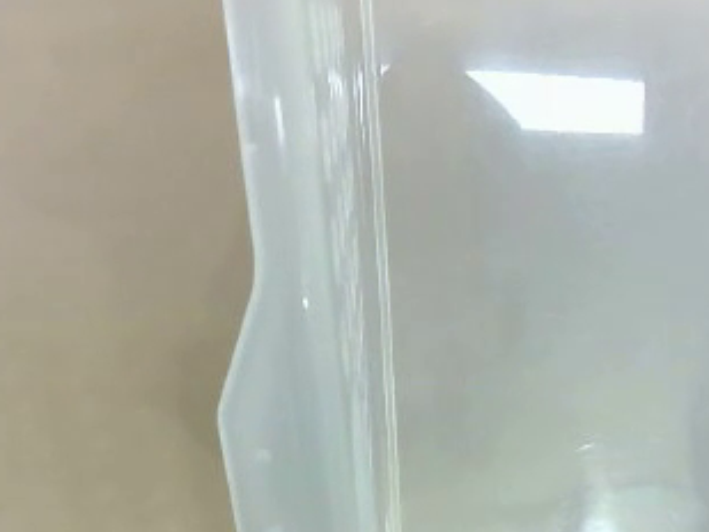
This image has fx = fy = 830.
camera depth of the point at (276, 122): 8.7 centimeters.
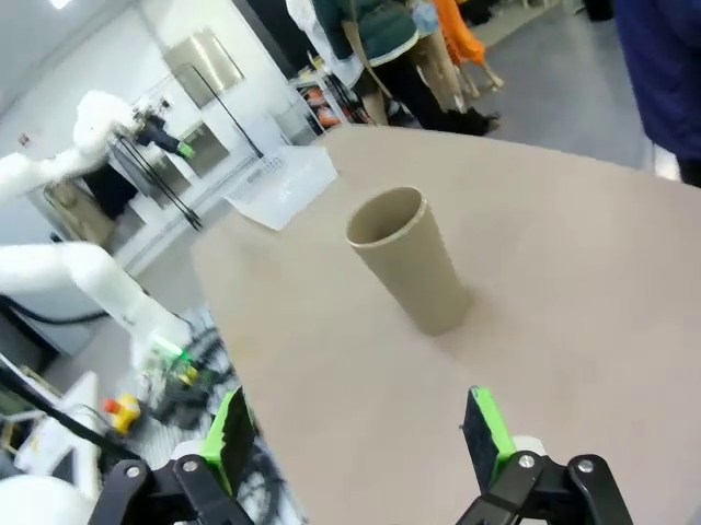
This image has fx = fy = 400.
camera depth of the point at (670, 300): 30.9 centimeters.
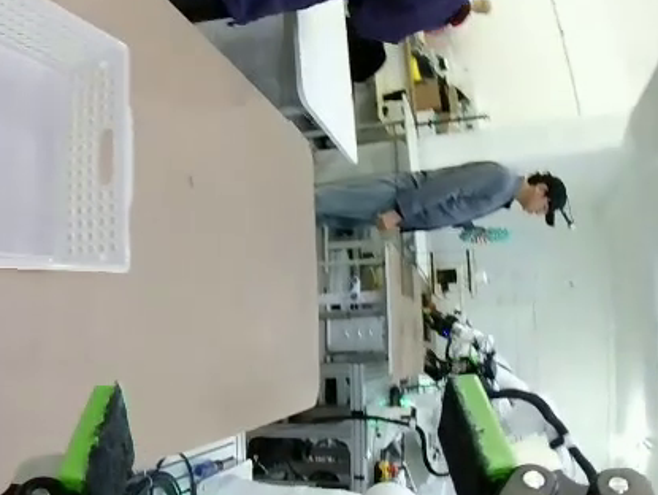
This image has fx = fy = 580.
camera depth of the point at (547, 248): 451.9 centimeters.
